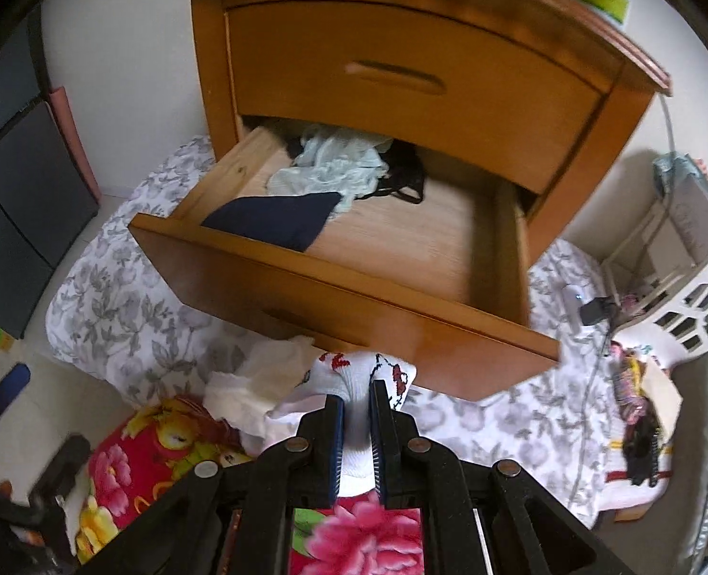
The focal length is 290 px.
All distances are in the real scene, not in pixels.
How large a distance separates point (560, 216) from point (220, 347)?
1.667 ft

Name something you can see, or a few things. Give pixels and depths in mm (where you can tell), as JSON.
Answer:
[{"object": "white lattice basket", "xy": [691, 308]}, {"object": "pale blue garment", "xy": [333, 164], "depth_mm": 350}]

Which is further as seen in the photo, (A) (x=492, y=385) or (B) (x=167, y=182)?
(B) (x=167, y=182)

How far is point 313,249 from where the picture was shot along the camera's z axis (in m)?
0.32

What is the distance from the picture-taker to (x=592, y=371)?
45.1 cm

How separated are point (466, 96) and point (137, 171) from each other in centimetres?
138.0

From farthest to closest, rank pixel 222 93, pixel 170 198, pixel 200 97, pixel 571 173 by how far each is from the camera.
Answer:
pixel 200 97 → pixel 170 198 → pixel 222 93 → pixel 571 173

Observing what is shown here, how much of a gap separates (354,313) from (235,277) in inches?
3.90

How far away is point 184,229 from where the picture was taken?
200 mm

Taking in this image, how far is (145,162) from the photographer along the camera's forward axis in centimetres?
93.7

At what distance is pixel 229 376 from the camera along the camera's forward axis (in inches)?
8.58

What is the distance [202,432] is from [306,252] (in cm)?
22.4

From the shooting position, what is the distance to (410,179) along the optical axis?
380 millimetres

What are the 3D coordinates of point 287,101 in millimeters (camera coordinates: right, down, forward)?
(-74, -213, 278)

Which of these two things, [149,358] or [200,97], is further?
[200,97]

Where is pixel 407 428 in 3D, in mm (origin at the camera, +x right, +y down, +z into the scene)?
(16, 43, 81)

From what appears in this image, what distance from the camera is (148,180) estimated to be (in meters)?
0.63

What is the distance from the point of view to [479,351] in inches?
7.76
